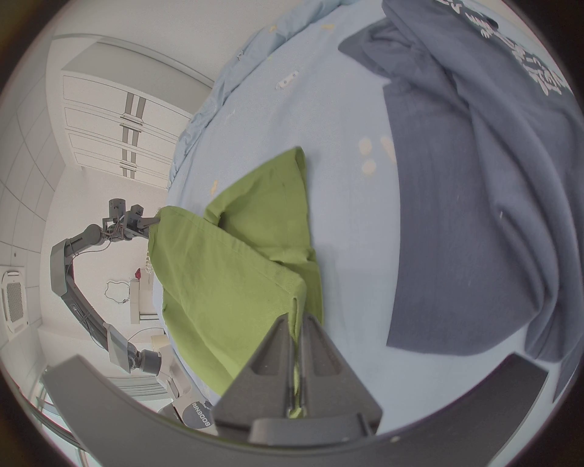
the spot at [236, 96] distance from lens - 38.4 centimetres.
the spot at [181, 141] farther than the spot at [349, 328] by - 64.8 centimetres.
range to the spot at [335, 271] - 10.3 centimetres.
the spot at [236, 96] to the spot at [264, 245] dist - 52.9 centimetres.
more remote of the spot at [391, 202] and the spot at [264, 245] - The spot at [264, 245].
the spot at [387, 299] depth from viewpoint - 7.8 centimetres.
